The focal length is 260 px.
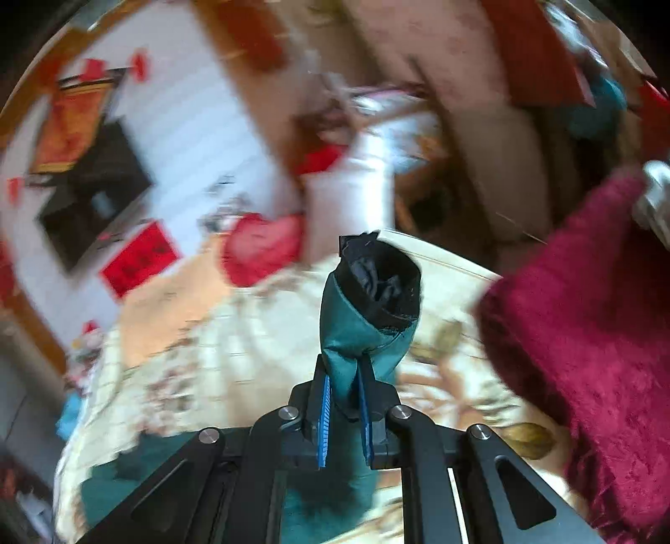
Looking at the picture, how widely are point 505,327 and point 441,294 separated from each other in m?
0.131

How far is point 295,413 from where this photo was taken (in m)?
0.078

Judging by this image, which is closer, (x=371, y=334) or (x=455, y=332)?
(x=371, y=334)

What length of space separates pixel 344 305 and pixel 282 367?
13.45 inches

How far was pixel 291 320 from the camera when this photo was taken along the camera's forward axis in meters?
0.512

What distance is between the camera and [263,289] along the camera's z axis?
77.6 centimetres

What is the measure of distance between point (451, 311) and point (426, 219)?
0.648m

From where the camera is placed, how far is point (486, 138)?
2.298 ft

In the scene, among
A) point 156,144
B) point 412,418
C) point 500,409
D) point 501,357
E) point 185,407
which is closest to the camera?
point 412,418

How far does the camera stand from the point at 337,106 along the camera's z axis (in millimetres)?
662

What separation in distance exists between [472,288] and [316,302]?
299 millimetres

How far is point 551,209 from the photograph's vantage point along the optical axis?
2.436ft

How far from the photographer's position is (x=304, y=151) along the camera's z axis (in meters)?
1.062

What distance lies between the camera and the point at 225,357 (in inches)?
19.74

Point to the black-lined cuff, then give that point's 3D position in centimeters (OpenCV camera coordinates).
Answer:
(381, 285), at (2.0, -0.5, 11.5)

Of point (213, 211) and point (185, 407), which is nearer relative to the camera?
point (185, 407)

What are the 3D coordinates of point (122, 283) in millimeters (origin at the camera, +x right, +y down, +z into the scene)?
(-1129, -72, 1003)

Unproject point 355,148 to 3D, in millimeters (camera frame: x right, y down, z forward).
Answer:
(54, -436, 668)

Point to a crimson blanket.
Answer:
[586,335]
